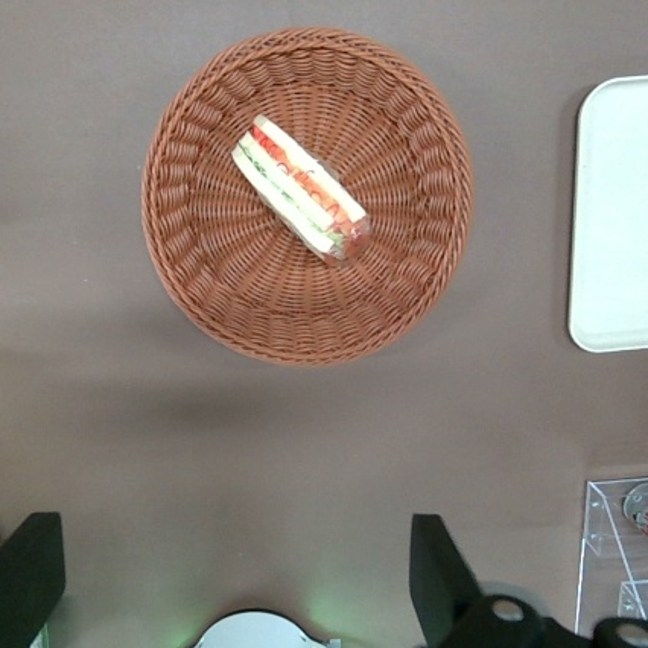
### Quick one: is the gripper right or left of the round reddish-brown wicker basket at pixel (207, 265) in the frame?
right

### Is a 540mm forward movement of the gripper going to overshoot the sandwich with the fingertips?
Yep.

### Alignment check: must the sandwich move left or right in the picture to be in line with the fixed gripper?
left

